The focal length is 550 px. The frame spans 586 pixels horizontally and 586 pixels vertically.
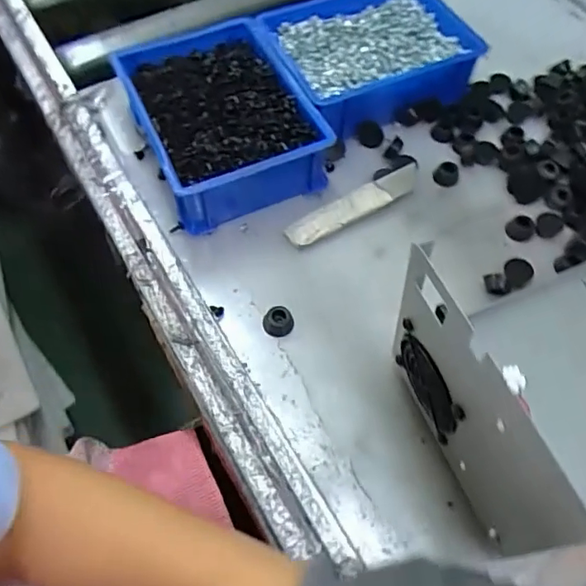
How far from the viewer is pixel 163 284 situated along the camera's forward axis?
0.471 m

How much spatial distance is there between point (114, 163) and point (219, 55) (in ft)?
0.475

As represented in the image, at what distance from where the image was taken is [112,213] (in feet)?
1.629

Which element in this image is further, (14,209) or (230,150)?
(14,209)

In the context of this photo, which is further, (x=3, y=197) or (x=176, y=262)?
(x=3, y=197)

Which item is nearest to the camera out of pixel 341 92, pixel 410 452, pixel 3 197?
pixel 410 452

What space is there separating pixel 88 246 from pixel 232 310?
1051 millimetres

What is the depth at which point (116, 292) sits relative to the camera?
1456 mm

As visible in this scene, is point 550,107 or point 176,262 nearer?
point 176,262

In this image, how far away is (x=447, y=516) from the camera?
0.378 meters

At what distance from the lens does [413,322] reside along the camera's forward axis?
0.342 meters

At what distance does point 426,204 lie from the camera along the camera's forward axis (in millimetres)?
511

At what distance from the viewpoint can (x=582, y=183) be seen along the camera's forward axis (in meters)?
0.496

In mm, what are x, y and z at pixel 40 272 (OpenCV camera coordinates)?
(-644, -54, 1422)

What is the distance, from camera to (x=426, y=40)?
569 millimetres

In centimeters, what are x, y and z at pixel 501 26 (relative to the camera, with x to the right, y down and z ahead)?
(32.5, -41.5, 83.1)

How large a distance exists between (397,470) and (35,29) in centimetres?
62.5

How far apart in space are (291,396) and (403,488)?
0.104 metres

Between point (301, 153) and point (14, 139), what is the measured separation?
0.875 m

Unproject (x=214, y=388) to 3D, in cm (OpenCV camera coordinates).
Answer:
(-5.9, 7.2, 42.0)

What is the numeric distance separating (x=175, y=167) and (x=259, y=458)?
244 millimetres

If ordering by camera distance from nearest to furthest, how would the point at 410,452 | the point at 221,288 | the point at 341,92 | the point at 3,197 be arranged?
the point at 410,452 < the point at 221,288 < the point at 341,92 < the point at 3,197

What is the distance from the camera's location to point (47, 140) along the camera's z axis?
1083 mm
